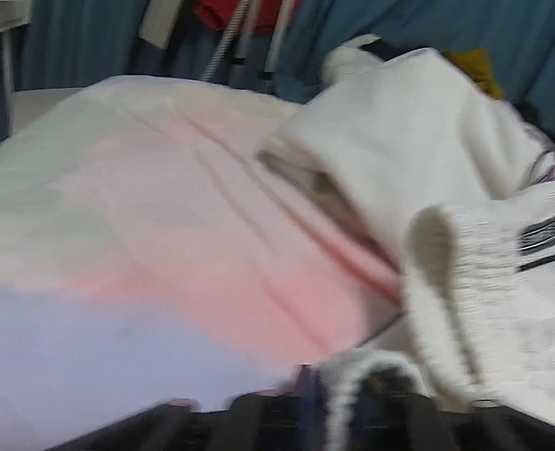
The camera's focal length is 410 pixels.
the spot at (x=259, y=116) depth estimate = 16 in
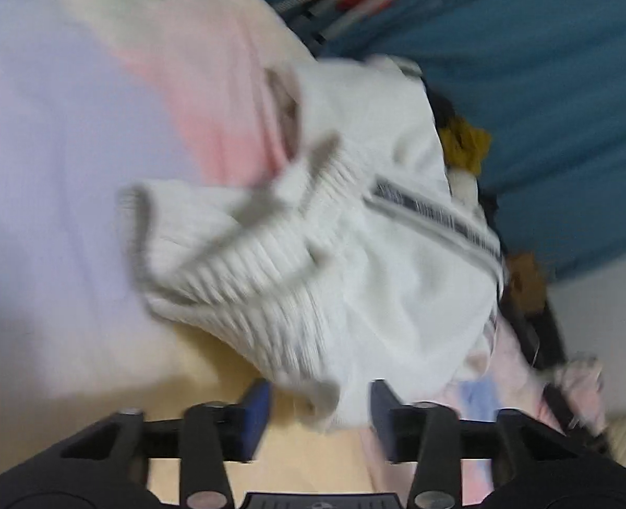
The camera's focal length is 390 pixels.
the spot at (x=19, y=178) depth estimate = 6 in
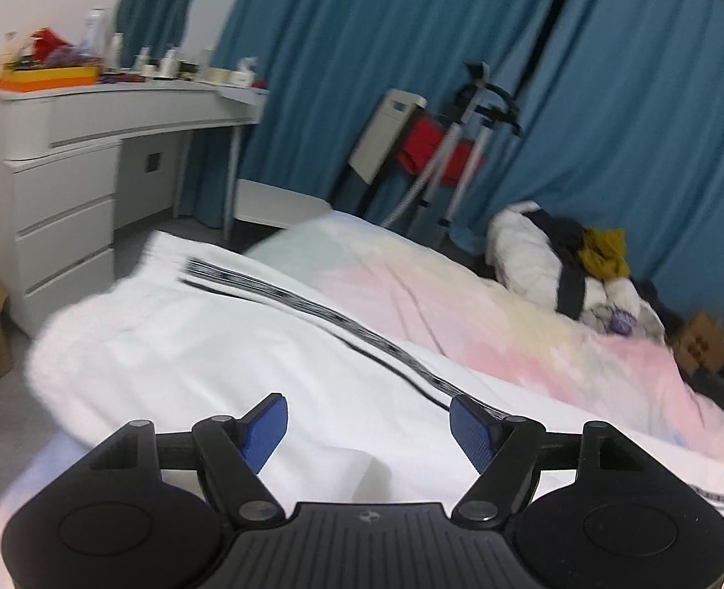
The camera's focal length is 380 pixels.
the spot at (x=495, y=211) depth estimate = 62 in
